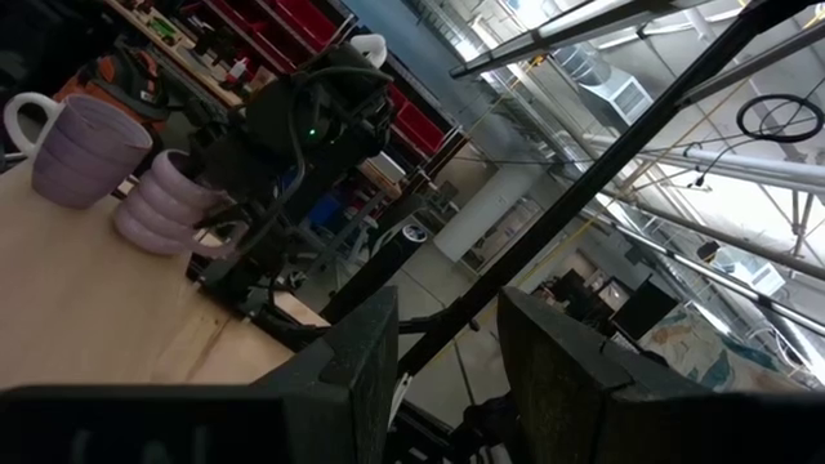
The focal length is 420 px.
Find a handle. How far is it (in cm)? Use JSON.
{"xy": [30, 147], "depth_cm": 42.7}
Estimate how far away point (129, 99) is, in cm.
234.0
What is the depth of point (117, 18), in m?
2.483
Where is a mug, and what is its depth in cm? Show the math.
Pixel: (90, 148)
Edges: (32, 185), (98, 101)
Span in pixels = √((98 - 32)² + (185 - 101)²) = 107 px
Real span ≈ 10.9 cm
Depth = focal length × real span / span in pixels = 420 × 10.9 / 107 = 42.8 cm
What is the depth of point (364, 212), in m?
3.005
